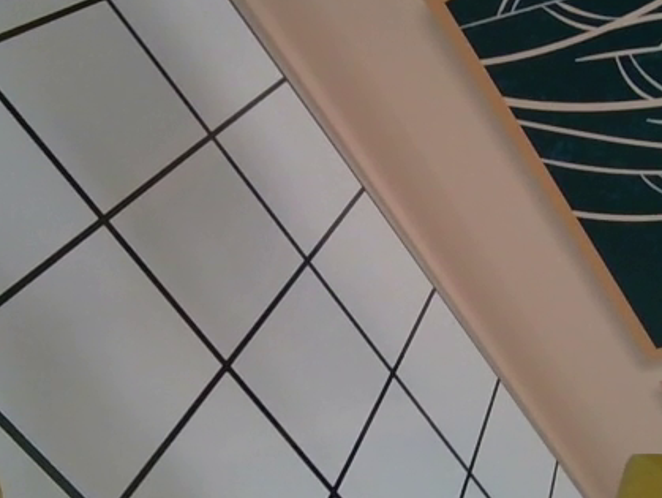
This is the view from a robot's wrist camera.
Camera distance of the spot at pixel <255, 359>?
about 349 mm
Is the spot at pixel <654, 59> at less than 200 mm from the camera?
no
Is the separation between the spot at pixel <171, 37> and the camera under 800 mm?
yes
Which is the more distant of the spot at pixel <553, 310> and the spot at pixel <571, 113>?
the spot at pixel <553, 310>
Say the depth of the spot at pixel <549, 54>.
about 410 mm
What's the camera depth reading for the spot at pixel <650, 113>?
about 404 mm
The spot at pixel <255, 359> is how far from the spot at pixel <571, 113>?
about 265 mm
